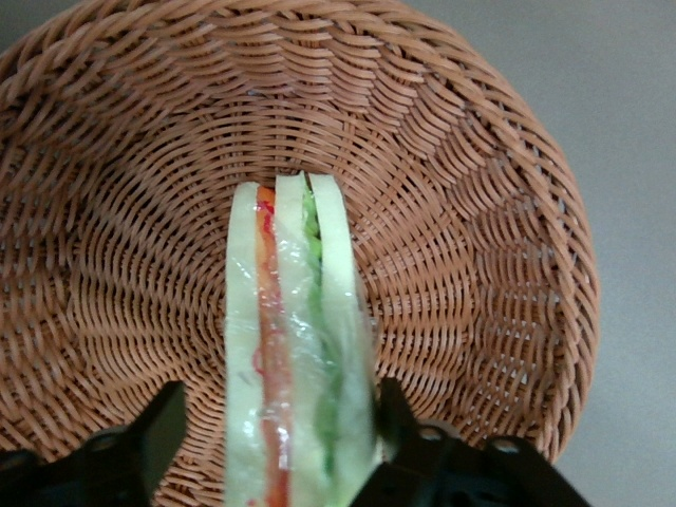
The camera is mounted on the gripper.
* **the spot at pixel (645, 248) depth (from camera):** 22.3 centimetres
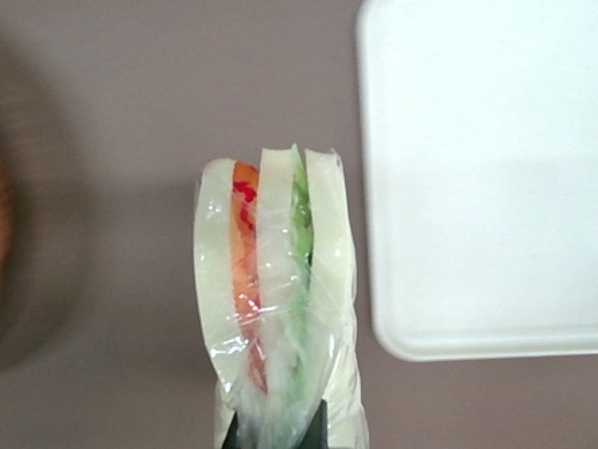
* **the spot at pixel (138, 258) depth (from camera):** 41.1 centimetres
